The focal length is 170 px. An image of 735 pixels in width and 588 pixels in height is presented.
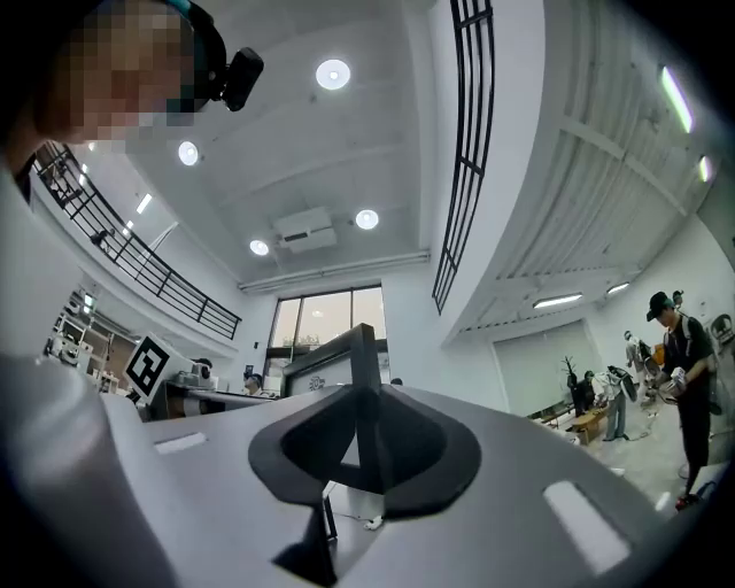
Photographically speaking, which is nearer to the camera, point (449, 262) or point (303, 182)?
point (449, 262)

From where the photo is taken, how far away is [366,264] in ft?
15.221

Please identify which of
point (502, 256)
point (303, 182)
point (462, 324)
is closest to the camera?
point (502, 256)

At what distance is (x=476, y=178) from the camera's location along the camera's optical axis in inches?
60.44

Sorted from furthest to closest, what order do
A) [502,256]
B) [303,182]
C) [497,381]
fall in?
[303,182]
[497,381]
[502,256]

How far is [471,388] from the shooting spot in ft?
9.891

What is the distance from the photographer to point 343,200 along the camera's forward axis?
4.253m

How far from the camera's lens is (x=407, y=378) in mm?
3452

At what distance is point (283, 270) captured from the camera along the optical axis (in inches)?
202.78

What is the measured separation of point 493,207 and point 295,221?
4.263 meters

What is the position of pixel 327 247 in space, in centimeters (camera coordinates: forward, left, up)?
(521.0, 120.9, 157.5)

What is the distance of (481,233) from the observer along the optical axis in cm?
142.5

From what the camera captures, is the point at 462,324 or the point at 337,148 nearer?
the point at 462,324

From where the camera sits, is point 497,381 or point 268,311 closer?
point 497,381

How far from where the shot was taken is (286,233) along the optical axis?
4299 millimetres

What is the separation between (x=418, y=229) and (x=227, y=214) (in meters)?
5.493

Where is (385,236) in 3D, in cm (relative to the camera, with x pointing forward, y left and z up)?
(518.6, -57.2, 192.6)

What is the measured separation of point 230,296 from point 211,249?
1546 millimetres

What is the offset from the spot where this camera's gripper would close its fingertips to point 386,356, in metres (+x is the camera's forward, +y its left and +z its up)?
(3.834, -0.467, -1.317)

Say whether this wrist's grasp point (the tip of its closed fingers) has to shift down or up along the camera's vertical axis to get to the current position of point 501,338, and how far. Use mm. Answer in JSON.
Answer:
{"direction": "down", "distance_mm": 875}

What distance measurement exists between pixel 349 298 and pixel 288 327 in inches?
80.35

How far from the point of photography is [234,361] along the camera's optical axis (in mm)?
4204

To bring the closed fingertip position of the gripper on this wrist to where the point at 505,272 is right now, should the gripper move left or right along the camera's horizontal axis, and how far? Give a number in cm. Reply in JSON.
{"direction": "right", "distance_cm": 182.3}

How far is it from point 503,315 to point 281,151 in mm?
6085

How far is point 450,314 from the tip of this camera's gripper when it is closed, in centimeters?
295.3

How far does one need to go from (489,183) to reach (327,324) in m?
4.517

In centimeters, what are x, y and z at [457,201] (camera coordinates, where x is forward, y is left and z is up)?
(214.2, -130.3, 138.9)
